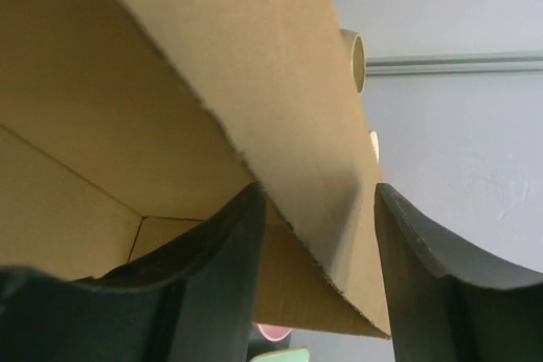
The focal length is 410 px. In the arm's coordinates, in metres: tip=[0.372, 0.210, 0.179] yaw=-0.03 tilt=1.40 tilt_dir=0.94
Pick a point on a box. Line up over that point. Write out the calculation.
Box: at (172, 65)
Going straight down, the gripper lands at: (319, 188)
Error right in the picture: about -0.104 m
Error up in the picture: about 0.020 m
Picture right, in the arm's axes = (cos(yaw), sin(yaw)) = (cos(-0.03), sin(-0.03)) = (1.000, -0.030)
Picture up, in the arm's axes = (-sin(yaw), cos(yaw)) = (0.030, 1.000)
Move = error right * picture right + error up * picture up = -0.104 * (1.000, -0.030) + 0.020 * (0.030, 1.000) = (-0.103, 0.023) m
Goal = tip + move = (0.372, 0.210) + (-0.103, 0.023) = (0.269, 0.233) m
Length of the move = sqrt((-0.103)^2 + 0.023^2) = 0.106 m
Lined up before moving (within 0.02 m)? 0.106 >= 0.02, so no
